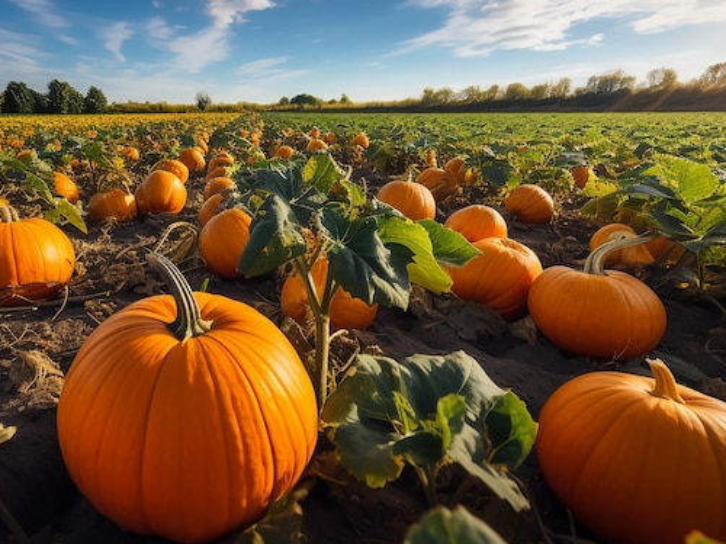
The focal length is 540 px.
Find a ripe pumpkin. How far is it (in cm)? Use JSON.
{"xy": [185, 414], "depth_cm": 57.5}
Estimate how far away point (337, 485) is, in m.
0.66
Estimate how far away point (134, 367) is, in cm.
60.0
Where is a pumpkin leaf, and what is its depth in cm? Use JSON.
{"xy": [429, 421], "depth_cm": 55.9}
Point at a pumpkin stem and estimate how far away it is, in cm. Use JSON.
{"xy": [183, 301], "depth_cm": 65.3}
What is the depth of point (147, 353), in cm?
61.1
